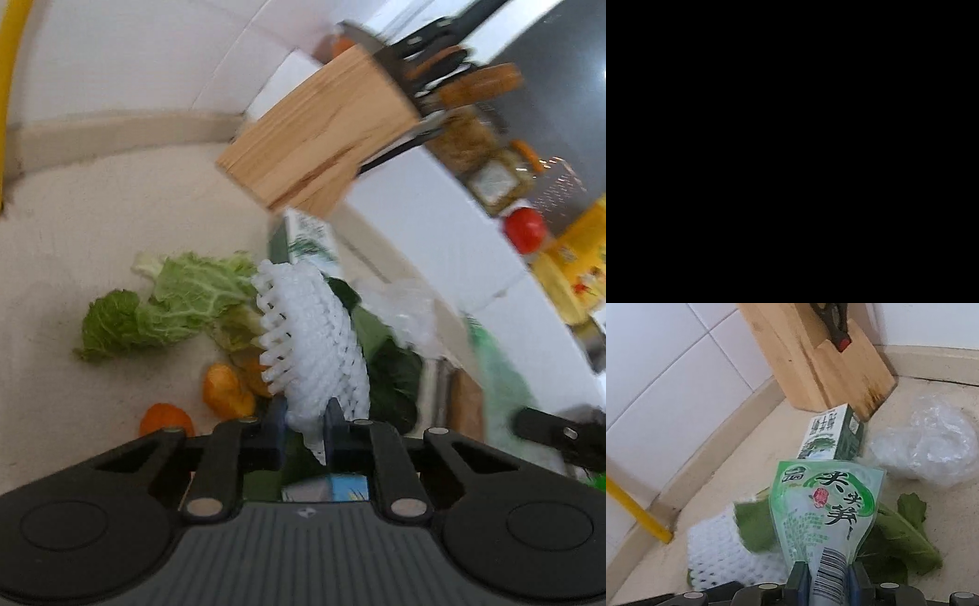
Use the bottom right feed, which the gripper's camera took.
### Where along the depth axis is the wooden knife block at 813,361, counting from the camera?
38.6 cm

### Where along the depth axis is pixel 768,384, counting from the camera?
55.6 cm

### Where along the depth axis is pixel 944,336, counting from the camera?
35.1 cm

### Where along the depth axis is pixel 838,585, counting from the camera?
11.5 cm

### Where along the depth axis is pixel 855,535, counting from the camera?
12.7 cm

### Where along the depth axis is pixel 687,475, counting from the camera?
50.9 cm

